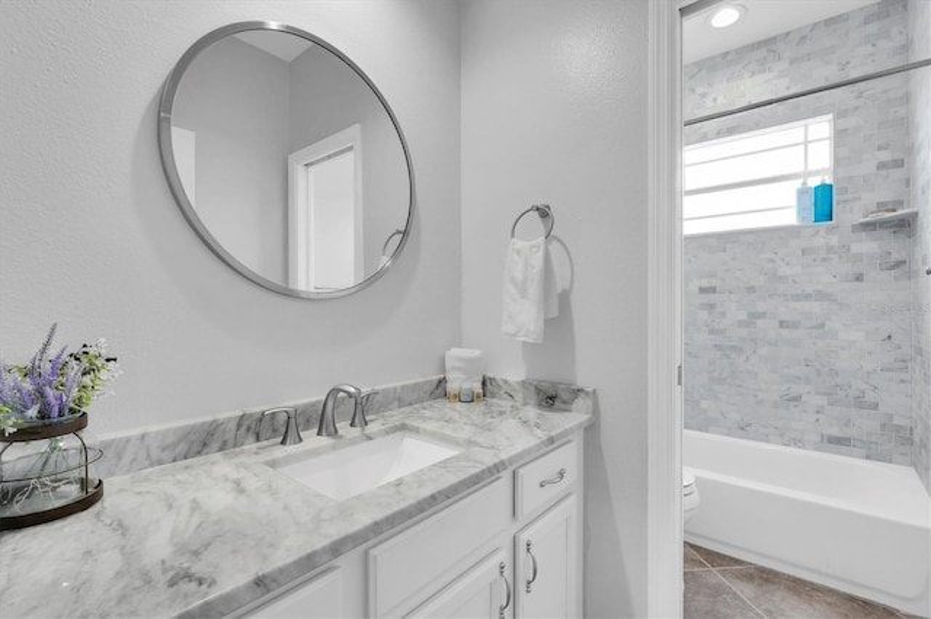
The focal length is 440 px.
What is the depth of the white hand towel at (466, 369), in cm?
163.3
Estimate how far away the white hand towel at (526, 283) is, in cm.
149.0
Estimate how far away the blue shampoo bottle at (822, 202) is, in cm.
244.3
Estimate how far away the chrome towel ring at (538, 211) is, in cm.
154.7
